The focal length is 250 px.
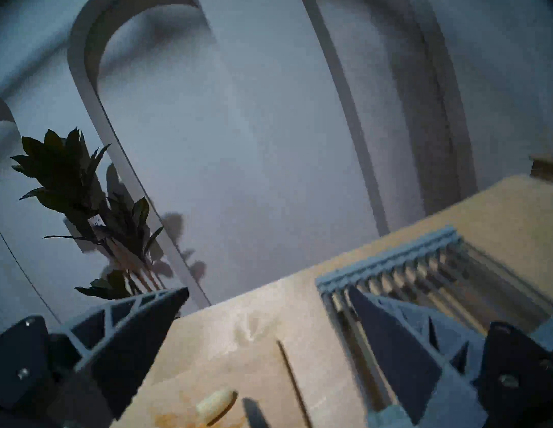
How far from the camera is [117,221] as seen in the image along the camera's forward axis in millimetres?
1307

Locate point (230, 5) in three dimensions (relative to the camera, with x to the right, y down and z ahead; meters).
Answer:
(-0.233, -1.087, 1.165)

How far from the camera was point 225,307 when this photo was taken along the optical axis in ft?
1.723

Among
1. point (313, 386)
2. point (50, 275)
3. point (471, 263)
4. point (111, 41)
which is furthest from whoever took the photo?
point (50, 275)

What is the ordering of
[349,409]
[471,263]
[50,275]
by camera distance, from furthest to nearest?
[50,275] → [471,263] → [349,409]

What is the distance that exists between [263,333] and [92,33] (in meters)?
1.916

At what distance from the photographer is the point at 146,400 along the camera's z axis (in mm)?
334

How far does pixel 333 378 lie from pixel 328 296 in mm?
104

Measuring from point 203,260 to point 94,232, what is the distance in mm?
733

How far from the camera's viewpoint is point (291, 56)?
1.273 metres

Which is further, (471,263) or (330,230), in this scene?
(330,230)

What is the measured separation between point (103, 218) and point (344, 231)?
4.627ft

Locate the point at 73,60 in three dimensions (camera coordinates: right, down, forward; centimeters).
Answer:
(-115.6, -89.5, 116.4)

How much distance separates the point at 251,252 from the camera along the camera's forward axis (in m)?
1.759

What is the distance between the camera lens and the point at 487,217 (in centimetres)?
45.3

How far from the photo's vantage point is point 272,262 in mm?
1800

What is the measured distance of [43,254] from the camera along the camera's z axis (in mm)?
1553

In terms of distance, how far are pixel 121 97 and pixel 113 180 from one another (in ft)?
1.739

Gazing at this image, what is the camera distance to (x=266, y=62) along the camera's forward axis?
1.267 meters

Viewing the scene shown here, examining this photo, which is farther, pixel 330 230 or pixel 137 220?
pixel 330 230

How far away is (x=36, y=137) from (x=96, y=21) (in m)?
0.799

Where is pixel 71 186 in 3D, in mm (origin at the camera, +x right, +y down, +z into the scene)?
(-1023, -143, 1104)

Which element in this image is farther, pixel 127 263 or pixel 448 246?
pixel 127 263
